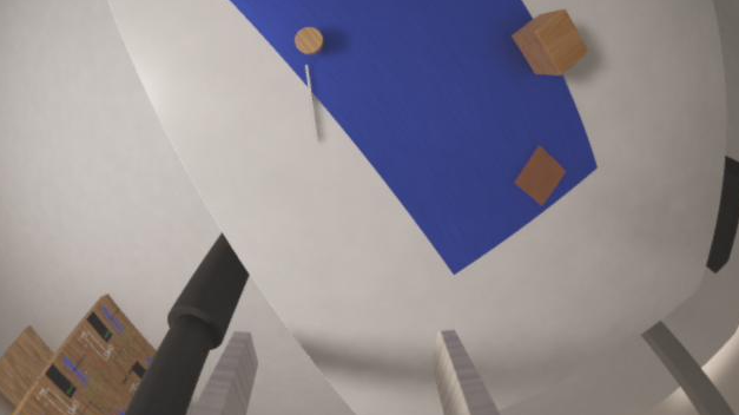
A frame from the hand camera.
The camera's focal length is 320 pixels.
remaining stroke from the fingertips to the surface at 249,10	24.0 cm
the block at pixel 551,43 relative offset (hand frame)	19.4 cm right, 14.7 cm up and 19.1 cm forward
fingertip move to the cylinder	3.1 cm left, 13.0 cm up and 22.1 cm forward
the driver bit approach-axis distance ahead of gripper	24.0 cm
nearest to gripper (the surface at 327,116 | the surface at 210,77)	The surface at 327,116
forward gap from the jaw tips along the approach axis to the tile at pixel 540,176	24.1 cm
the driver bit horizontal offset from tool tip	3.1 cm left
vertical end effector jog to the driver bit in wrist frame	7.0 cm up
